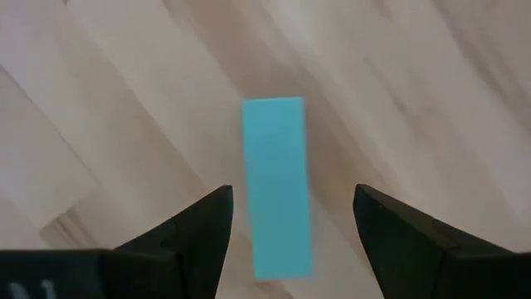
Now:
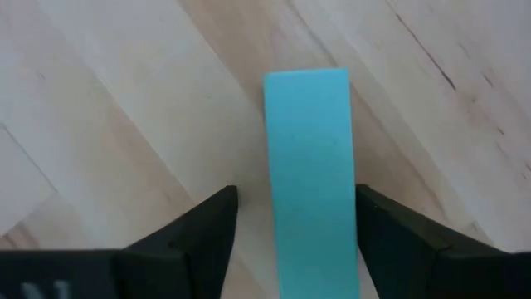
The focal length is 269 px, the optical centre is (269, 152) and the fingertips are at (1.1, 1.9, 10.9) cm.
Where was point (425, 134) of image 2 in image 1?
[380, 141]
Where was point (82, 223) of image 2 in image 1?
[119, 207]
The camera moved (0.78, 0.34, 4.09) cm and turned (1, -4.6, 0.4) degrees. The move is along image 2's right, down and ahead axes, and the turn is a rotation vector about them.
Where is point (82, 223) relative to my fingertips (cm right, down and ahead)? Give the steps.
Match in image 1: (119, 207)
Lens distortion: small
Corrected for the turn = (119, 207) rotated by (-1, 4.6, -0.4) degrees = (146, 211)
Disparity in x = 146 - 82 = 64 px
Pixels from centre = 146 - 269 = -123 px
Depth = (focal length * move right - pixels from centre * move ahead) / disparity = (269 * 0.78 - (-123) * 4.09) / 64 = (209.82 - (-503.07)) / 64 = 712.89 / 64 = 11.1 cm
Right of the camera = (x - centre x) * depth / focal length = (82 - 269) * 11.1 / 269 = -7.7 cm
Down from the camera = (y - centre y) * depth / focal length = (223 - 152) * 11.1 / 269 = 2.9 cm
From the fingertips = (right, down, depth) - fingertips = (-7.7, 2.9, 11.1) - (1.1, 1.9, 10.9) = (-8.8, 1.0, 0.2) cm
Would closing now pinch that exact spot? no
